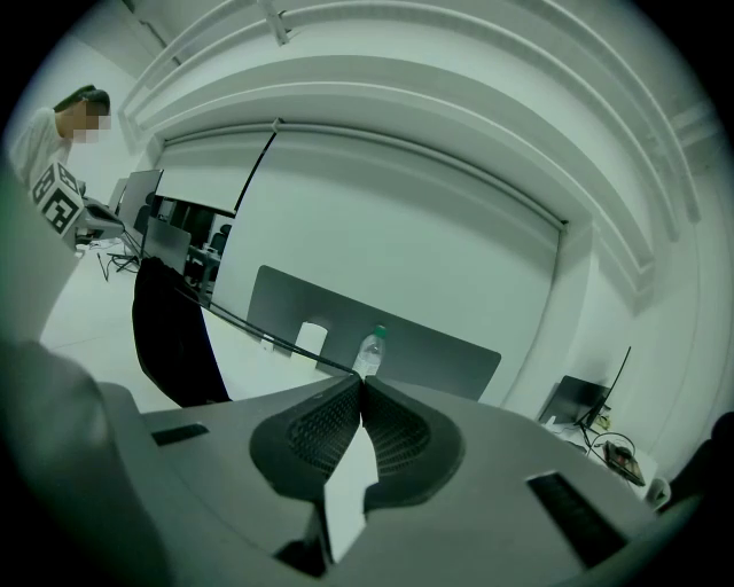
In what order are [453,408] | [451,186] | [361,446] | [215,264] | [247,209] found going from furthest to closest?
[215,264] → [247,209] → [451,186] → [361,446] → [453,408]

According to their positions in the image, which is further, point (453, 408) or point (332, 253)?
point (332, 253)

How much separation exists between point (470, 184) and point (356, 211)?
1.838 feet

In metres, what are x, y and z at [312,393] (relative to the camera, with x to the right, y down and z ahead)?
(-0.028, 0.052, 0.080)

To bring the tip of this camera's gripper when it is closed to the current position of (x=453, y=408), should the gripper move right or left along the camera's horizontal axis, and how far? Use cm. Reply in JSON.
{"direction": "right", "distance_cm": 4.6}

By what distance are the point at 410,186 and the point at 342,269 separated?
480 mm

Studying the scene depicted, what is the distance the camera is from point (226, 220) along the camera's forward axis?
2.21m

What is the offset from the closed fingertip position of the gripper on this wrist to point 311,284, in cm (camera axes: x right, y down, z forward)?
(-14.6, -7.3, 35.8)

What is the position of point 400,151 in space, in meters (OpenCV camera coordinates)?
(0.160, -0.668, 0.686)

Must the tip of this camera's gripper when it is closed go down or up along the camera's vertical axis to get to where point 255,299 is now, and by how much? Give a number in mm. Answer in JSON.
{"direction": "up", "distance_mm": 30}

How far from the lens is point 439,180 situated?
680 millimetres

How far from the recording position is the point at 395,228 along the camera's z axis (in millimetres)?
704

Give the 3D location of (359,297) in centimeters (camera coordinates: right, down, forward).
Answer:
(-3.2, 2.2, 72.6)

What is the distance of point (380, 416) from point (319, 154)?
39.91 inches

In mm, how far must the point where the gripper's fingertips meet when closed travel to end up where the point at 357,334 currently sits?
362

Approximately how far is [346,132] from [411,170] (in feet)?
1.25

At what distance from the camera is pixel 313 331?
44.0cm

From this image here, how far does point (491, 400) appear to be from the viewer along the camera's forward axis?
0.70m

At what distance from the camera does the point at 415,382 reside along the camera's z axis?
1.523ft

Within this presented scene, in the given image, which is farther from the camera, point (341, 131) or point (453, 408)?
point (341, 131)

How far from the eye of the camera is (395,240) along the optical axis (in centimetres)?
70.6

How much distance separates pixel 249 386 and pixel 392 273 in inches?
24.25

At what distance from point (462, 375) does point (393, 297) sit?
389 millimetres

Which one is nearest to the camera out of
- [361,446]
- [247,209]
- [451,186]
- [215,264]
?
[361,446]

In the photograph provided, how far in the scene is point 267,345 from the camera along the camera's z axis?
1.582 feet

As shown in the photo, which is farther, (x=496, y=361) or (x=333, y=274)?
(x=333, y=274)

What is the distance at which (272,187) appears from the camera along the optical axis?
738mm
